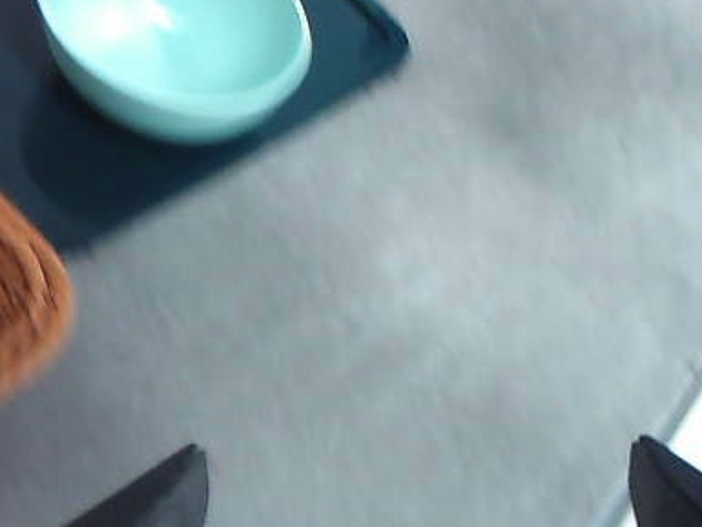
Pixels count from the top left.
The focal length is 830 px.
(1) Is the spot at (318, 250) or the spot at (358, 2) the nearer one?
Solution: I'd say the spot at (318, 250).
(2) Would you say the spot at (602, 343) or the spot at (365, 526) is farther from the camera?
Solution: That's the spot at (602, 343).
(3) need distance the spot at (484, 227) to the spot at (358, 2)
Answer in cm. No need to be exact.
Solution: Around 16 centimetres.
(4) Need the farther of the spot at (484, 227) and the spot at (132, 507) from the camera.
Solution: It would be the spot at (484, 227).
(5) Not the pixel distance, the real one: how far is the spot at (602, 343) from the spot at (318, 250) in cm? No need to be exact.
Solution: Looks like 17 centimetres.
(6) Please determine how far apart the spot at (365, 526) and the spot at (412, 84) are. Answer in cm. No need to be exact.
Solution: Roughly 26 centimetres.
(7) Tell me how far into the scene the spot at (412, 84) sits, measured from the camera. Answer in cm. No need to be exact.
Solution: About 50 centimetres from the camera.
